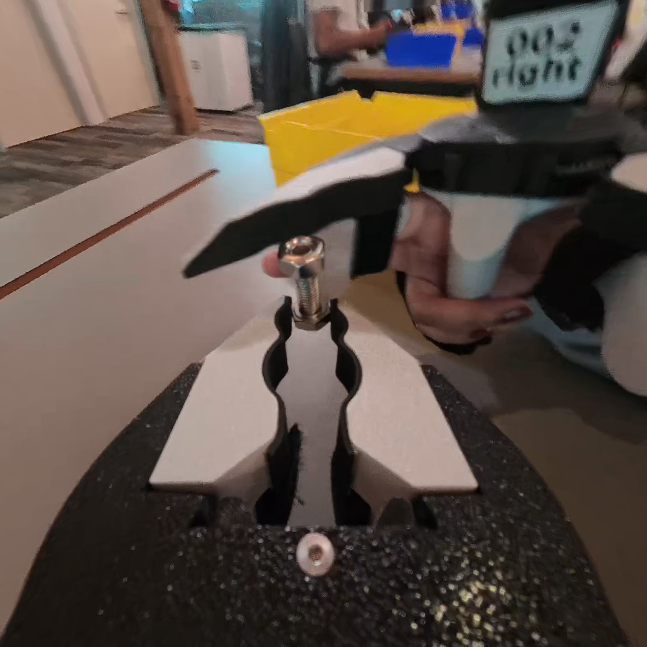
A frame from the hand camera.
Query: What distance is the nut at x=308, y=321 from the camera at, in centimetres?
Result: 13.6
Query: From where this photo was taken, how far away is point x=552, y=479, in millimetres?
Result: 178
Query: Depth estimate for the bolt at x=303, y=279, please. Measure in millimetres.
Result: 119
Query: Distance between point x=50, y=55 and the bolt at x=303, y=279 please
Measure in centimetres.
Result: 478.1
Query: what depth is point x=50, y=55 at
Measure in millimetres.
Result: 3097
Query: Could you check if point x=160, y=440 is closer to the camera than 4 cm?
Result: Nope.
